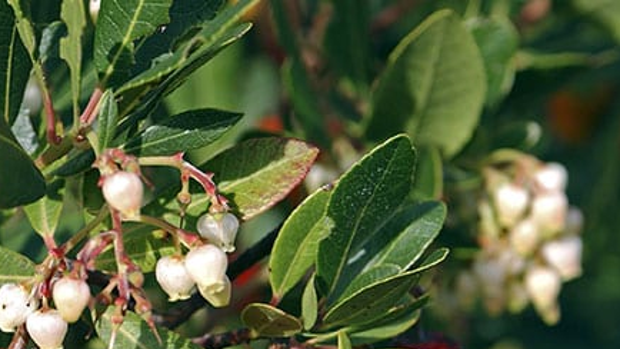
(1) camera to the flower cluster seen at (525, 239) distance pls
Answer in millimeters. Answer in a sentence.
Solution: The distance between the camera and the flower cluster seen at (525, 239) comes out to 340 mm.
(2) Tell me the distance from the camera to pixel (370, 305). Answer in millimeters. Answer in a sentence.
Solution: Pixel (370, 305) appears at a camera distance of 262 mm.
(3) Give me the range from the camera to pixel (39, 308). Answer in millimeters. Answer in a sentence.
Solution: From the viewpoint of this photo, pixel (39, 308) is 251 mm away.
